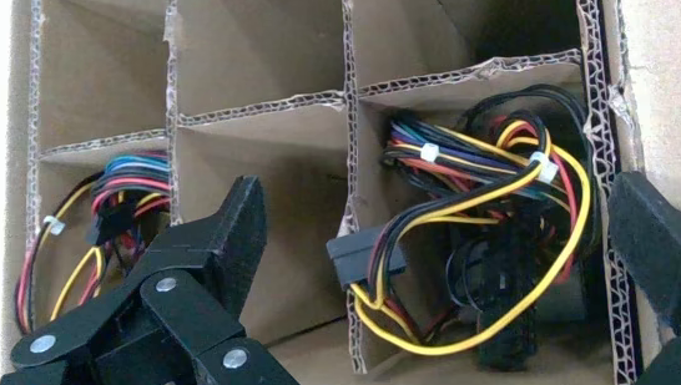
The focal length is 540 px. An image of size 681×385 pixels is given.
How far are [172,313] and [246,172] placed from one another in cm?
19.4

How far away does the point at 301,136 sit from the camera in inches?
10.67

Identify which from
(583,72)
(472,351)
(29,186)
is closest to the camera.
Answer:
(583,72)

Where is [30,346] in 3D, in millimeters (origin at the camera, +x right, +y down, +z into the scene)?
(-53, 27, 101)

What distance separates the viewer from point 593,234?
6.96 inches

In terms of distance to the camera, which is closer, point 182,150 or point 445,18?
point 182,150

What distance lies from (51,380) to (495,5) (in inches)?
13.03

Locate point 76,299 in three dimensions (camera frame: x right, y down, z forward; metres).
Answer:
(-0.137, 0.056, 0.305)

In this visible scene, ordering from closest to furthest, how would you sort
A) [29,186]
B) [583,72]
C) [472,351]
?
[583,72]
[472,351]
[29,186]

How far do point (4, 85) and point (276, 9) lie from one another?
0.152 metres

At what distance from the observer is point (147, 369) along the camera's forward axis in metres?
0.111

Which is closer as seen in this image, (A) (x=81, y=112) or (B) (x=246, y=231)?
(B) (x=246, y=231)

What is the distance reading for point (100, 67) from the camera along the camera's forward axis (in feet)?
1.108

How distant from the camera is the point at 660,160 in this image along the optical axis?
155 millimetres

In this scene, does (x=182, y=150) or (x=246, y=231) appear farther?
(x=182, y=150)

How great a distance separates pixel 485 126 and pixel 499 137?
0.93 inches

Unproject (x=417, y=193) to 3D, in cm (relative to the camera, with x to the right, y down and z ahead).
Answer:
(3.5, 0.0, 24.1)

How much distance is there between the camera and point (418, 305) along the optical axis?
0.735 ft

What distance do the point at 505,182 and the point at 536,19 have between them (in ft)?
0.807

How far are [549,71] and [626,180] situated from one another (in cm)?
6.1

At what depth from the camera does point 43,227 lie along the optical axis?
0.959 feet

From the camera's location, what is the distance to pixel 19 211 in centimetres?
30.0

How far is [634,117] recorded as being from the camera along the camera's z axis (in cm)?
15.7
